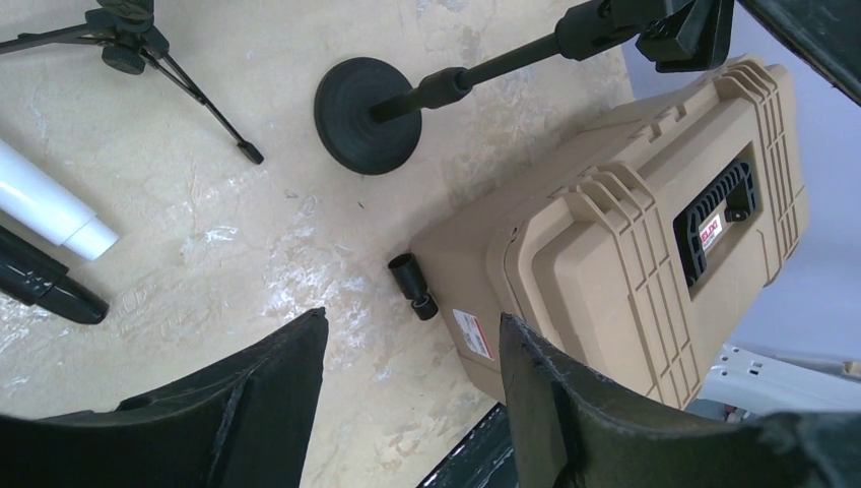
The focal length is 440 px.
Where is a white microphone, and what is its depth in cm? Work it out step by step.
Location: (37, 200)
Edge pixels: (29, 228), (61, 186)
Size in the image = √((61 − 29)² + (228 − 186)²) = 53 px
Real size ≈ 3.2 cm
Depth = focal length × real size / size in the image = 440 × 3.2 / 53 = 26.6 cm
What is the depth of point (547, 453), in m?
0.08
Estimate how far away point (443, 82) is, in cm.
31.0
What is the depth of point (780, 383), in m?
0.43
